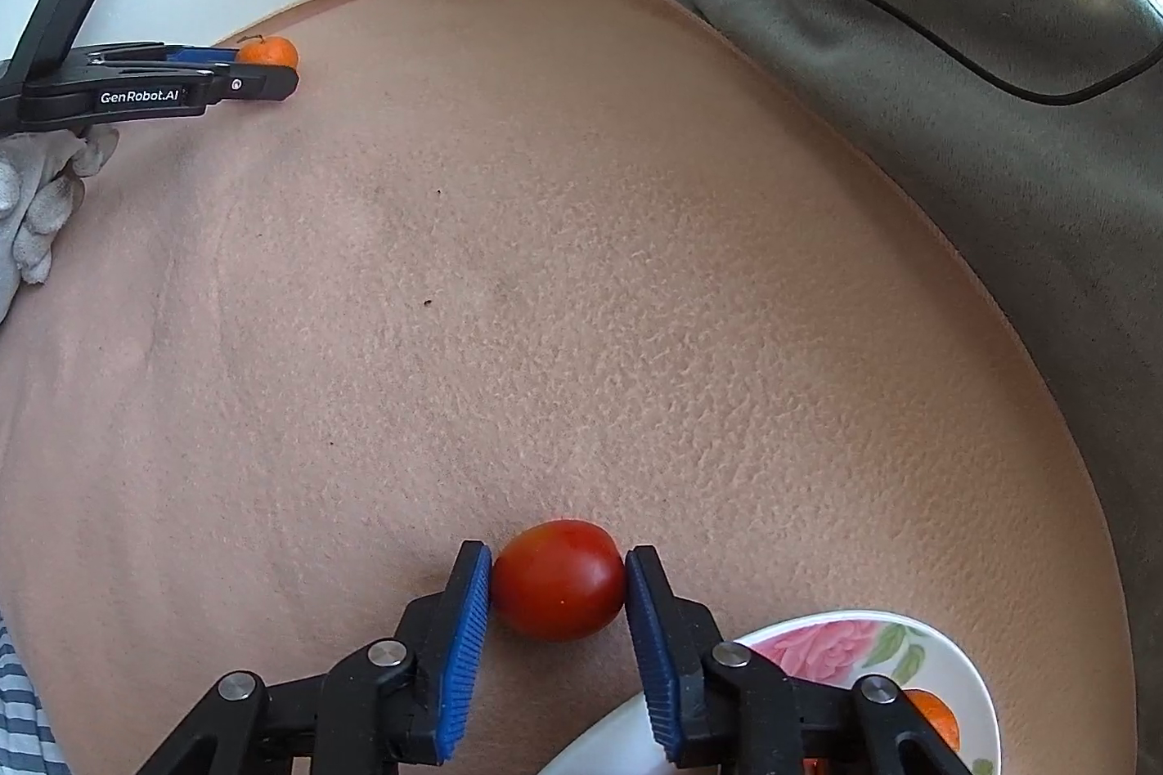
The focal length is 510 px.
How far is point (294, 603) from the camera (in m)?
0.122
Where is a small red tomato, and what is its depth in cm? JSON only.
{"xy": [559, 577], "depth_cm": 10.9}
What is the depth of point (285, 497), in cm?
13.2
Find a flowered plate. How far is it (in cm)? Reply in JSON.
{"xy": [613, 768], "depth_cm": 9.6}
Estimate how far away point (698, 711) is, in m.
0.067
